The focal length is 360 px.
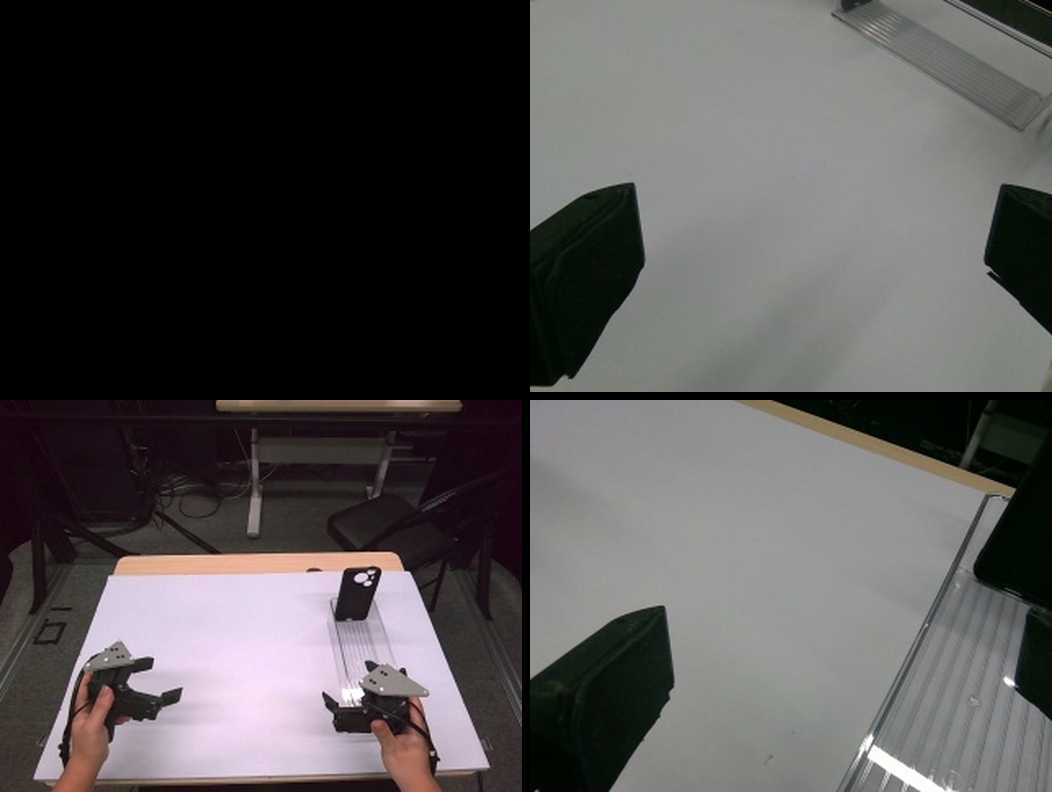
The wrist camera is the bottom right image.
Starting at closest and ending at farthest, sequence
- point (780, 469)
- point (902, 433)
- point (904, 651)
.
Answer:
1. point (904, 651)
2. point (780, 469)
3. point (902, 433)

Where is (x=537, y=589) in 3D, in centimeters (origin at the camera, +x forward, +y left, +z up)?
(25.6, 17.6, 0.4)

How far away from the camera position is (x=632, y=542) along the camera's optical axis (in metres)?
0.297

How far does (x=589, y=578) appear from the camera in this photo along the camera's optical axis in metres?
0.267

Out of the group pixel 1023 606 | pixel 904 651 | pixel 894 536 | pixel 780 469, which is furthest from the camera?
pixel 780 469

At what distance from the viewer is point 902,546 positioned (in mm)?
319

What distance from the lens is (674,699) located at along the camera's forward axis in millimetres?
207

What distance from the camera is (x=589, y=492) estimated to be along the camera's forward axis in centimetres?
34.1

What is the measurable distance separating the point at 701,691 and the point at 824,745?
0.077 m

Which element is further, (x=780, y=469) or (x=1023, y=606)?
(x=780, y=469)

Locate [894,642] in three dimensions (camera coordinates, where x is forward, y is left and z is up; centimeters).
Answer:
(24.4, -7.3, -3.2)

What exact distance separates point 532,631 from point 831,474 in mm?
313

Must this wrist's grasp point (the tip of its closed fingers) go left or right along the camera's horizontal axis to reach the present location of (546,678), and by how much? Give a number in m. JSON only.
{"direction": "left", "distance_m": 0.054}

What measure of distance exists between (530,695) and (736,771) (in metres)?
0.149

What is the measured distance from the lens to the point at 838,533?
326mm

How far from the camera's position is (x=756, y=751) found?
0.621 ft

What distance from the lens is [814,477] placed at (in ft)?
1.288

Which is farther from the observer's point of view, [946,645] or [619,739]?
[946,645]

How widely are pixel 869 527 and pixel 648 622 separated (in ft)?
0.941

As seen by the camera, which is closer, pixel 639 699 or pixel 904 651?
pixel 639 699

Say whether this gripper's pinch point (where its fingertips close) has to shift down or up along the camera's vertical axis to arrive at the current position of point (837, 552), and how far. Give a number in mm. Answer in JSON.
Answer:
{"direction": "up", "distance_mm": 44}

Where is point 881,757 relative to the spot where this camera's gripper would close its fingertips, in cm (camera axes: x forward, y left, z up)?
(7.8, -3.4, -8.1)

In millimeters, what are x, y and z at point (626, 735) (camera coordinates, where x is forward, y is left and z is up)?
(69, 31, -27)

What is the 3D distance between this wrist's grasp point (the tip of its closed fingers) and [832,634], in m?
0.136

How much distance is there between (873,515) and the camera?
0.350 meters

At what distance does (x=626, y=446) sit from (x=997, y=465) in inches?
72.41

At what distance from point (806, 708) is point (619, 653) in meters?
0.157
